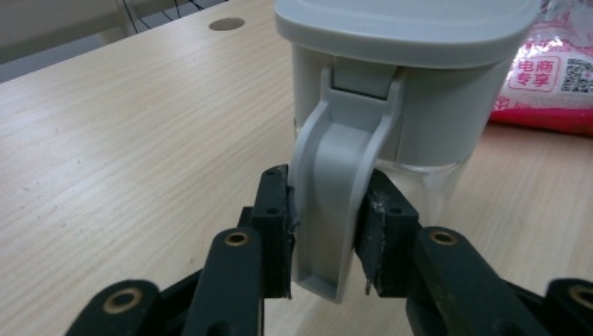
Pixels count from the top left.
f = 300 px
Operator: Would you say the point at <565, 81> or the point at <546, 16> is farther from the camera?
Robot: the point at <546, 16>
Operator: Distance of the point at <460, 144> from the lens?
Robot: 8.6 cm
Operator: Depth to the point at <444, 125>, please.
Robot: 8.1 cm
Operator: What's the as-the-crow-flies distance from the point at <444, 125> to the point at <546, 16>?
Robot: 24.4 cm
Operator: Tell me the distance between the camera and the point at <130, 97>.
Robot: 28.2 cm
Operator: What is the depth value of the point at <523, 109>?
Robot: 19.9 cm
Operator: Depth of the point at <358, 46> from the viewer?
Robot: 6.8 cm
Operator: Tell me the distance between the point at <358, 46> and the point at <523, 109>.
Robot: 19.0 cm
